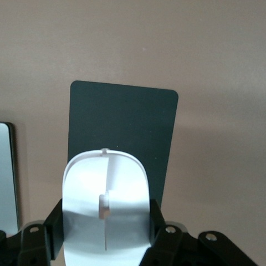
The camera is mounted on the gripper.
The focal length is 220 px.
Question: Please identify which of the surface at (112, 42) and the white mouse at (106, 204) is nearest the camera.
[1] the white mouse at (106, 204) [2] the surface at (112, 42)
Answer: 1

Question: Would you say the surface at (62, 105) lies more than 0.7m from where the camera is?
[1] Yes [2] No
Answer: 2

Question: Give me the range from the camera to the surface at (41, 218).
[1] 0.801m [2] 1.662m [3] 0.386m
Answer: 3

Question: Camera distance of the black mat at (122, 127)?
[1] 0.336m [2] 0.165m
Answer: 1

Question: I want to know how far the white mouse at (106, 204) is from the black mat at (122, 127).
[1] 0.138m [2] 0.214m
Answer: 2

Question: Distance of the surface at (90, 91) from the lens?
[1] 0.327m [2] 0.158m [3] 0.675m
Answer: 1

